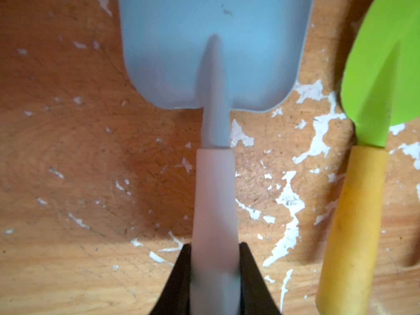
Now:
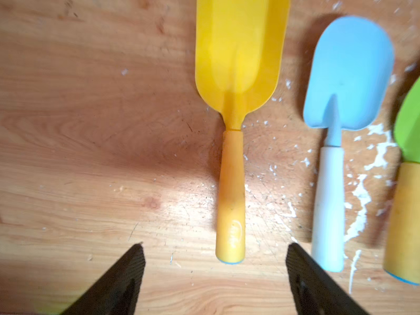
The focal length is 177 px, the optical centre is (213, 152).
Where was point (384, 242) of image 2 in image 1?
[325, 254]
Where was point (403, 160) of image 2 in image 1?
[356, 141]
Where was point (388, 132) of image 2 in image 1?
[331, 95]
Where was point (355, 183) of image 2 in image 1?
[279, 187]
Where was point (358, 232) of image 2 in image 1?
[288, 249]
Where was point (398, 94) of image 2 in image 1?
[348, 20]
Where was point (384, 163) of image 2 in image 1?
[325, 149]
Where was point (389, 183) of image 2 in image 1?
[333, 177]
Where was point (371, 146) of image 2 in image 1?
[303, 124]
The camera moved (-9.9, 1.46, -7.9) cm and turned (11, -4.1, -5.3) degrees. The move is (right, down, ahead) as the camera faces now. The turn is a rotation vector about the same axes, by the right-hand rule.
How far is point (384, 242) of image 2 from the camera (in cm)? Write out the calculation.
In image 1: (325, 254)
Lens distortion: small, but non-square pixels can throw off triangulation
Depth ≈ 19.4 cm
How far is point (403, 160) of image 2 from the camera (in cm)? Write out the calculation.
In image 1: (356, 141)
Lens distortion: small
With the camera's turn undone = (356, 141) rotated by (-11, 4.1, 5.3) degrees = (379, 191)
Disparity in y = 191 - 160 = 31 px
Pixels from centre = 191 - 152 = 39 px
Depth = (focal length · move down - pixels from centre · move ahead) / disparity = (177 · 1.46 - 39 · (-7.9)) / 31 = (258.42 - (-308.1)) / 31 = 566.52 / 31 = 18.3 cm
